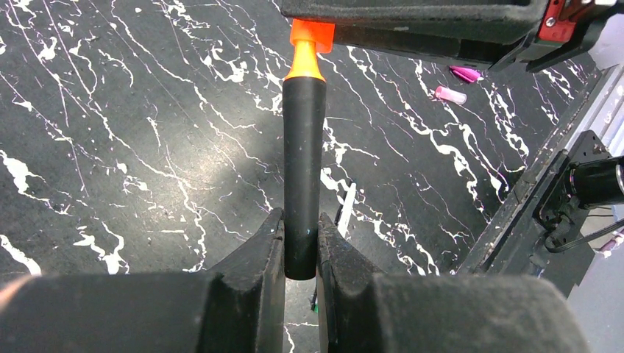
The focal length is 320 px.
Give an estimate of the distance between the black pen at x=303, y=169 and the surface at x=342, y=127. Round it.
23 centimeters
How far is the black pen at x=303, y=169 from where the picture was taken? Round it.
11 centimeters
The surface at x=527, y=112 vs the surface at x=90, y=168: is the first one farther from the camera?
yes
Which one is closer to the lens, the surface at x=342, y=127 or the surface at x=51, y=161, in this image?
the surface at x=51, y=161
Let me know the depth of the surface at x=78, y=220. Round it.
24 centimeters
